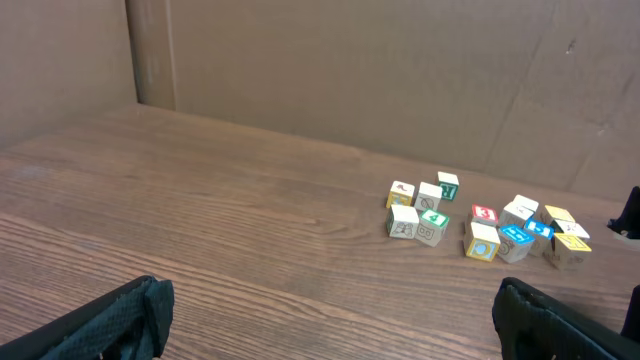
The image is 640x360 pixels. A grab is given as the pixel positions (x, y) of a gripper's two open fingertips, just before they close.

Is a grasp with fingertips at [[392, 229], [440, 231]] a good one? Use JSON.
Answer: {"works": false, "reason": "finger_hits_object"}

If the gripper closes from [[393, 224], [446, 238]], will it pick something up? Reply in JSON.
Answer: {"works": false, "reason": "finger_hits_object"}

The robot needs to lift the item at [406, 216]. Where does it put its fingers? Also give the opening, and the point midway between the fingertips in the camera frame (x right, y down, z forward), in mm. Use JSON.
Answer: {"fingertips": [[381, 225], [448, 241]], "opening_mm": 83, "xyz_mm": [114, 64, 399]}

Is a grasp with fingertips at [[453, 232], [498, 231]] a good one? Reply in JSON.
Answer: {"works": true}

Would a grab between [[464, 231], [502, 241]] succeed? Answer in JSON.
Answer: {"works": false, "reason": "blocked"}

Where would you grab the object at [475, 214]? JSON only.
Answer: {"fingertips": [[458, 245], [499, 257]]}

